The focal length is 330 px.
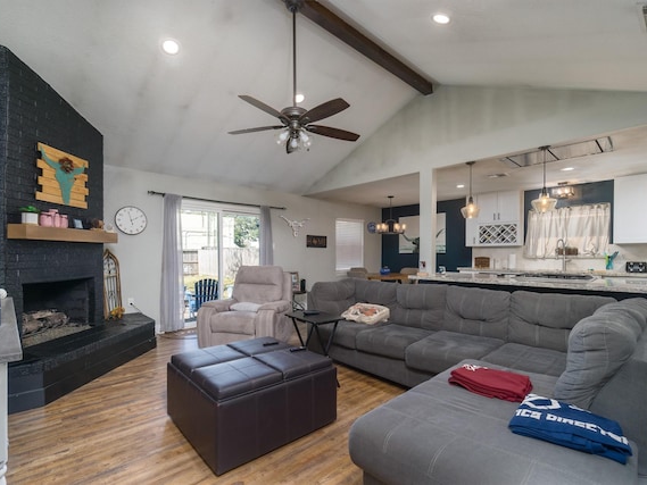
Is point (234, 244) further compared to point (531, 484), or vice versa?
point (234, 244)

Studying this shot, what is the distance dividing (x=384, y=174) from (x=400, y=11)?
2816 mm

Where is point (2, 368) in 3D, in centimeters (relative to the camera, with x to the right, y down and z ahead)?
(-95, 37, 101)

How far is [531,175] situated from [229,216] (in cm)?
520

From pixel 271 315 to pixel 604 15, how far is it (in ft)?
12.1

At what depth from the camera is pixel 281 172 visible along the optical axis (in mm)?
5965

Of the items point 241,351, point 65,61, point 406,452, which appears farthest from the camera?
point 65,61

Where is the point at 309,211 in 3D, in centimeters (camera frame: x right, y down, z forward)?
(-29, -67, 731)

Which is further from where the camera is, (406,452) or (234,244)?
(234,244)

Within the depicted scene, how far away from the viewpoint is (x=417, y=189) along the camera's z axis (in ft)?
21.8

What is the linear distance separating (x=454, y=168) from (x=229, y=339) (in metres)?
3.94

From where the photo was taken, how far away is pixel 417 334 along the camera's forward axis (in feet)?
10.4

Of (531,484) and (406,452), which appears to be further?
(406,452)

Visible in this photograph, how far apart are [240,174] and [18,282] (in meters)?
3.36

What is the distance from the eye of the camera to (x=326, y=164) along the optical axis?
6.05 m

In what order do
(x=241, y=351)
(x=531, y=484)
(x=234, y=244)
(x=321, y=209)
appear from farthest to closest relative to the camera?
(x=321, y=209) → (x=234, y=244) → (x=241, y=351) → (x=531, y=484)

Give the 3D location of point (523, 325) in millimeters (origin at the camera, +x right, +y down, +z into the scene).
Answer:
(1733, 717, 2864)

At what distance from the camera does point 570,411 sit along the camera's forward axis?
1428 mm

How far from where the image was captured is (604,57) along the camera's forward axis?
248cm

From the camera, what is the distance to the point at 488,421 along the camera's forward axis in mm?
1508

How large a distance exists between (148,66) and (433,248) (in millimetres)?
3890

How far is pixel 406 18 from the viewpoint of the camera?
2718 mm

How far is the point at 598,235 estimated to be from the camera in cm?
574
